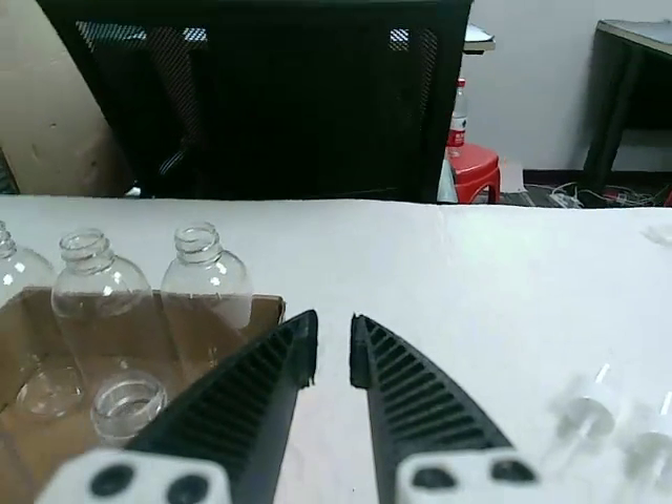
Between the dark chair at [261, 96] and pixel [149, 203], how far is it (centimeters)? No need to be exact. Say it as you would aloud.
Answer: Twenty centimetres
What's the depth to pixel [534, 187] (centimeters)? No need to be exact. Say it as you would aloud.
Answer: Two hundred forty-eight centimetres
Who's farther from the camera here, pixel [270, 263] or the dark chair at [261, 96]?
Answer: The dark chair at [261, 96]
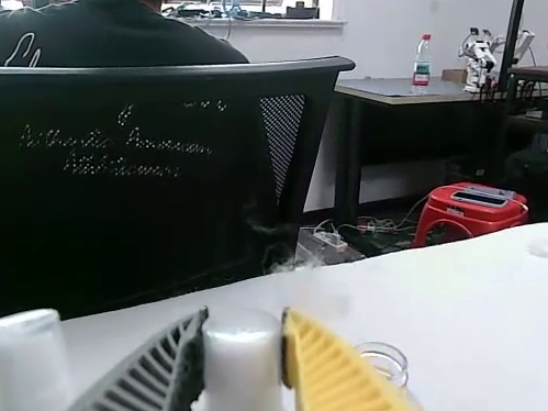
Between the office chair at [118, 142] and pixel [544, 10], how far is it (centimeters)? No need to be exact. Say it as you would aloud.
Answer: Two hundred seventy-nine centimetres
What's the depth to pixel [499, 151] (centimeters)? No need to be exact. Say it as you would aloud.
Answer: One hundred ninety-four centimetres
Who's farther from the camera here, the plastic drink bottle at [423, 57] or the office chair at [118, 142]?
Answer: The plastic drink bottle
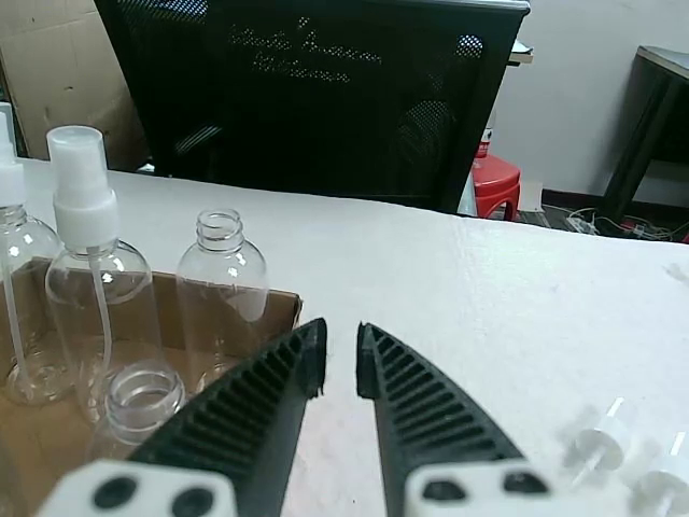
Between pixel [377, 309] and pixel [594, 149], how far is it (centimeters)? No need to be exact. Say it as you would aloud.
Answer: Two hundred twenty-four centimetres
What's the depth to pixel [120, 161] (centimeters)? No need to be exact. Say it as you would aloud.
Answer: One hundred sixty-three centimetres
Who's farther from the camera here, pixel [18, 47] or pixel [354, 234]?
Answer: Pixel [18, 47]
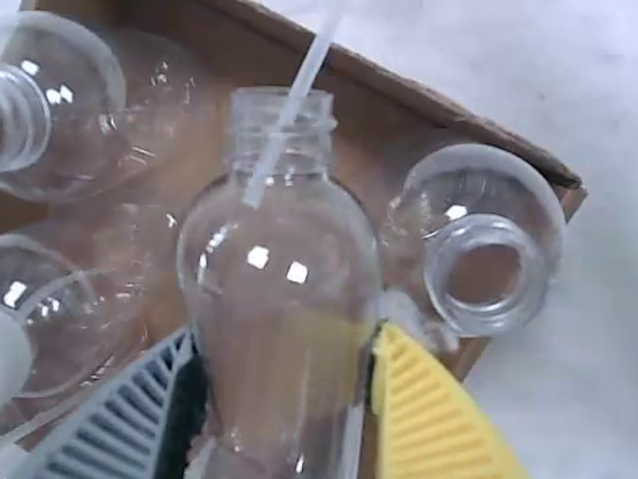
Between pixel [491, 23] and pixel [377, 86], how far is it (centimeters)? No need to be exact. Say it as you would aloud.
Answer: Five centimetres
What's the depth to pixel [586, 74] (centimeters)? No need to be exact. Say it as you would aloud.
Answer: Twenty-one centimetres
